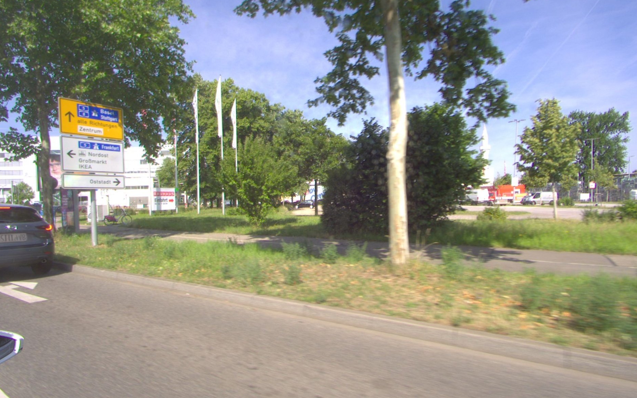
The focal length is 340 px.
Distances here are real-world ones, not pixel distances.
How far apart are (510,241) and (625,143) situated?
318 ft

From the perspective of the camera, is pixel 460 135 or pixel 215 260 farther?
pixel 460 135

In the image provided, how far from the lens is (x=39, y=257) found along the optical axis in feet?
24.6

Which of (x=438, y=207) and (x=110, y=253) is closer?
(x=110, y=253)

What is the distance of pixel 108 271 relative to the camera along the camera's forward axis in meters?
7.58

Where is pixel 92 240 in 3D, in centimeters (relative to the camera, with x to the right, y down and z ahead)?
(-923, 162, 1372)

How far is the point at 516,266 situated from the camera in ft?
25.2

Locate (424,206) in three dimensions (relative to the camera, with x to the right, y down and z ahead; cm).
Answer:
(403, 27, 1270)

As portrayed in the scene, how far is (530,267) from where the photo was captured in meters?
7.33

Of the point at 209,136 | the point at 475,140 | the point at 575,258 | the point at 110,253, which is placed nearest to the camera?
the point at 575,258

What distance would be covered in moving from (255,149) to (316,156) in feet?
18.6

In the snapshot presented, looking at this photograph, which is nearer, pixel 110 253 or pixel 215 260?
pixel 215 260

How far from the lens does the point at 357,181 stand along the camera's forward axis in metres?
14.1

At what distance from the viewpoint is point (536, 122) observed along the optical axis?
1760 centimetres

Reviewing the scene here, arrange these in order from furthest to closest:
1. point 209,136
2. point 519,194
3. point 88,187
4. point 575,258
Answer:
point 519,194
point 209,136
point 88,187
point 575,258

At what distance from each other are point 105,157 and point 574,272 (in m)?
14.4

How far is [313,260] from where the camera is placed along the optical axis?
331 inches

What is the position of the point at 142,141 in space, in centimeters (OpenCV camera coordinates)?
(-803, -251, 1544)

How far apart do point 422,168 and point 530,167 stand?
10.0 meters

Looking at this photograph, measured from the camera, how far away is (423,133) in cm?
1172

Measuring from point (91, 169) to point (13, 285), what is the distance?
6.04 meters

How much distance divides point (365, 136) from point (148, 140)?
1007 centimetres

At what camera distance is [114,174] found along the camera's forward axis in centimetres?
1244
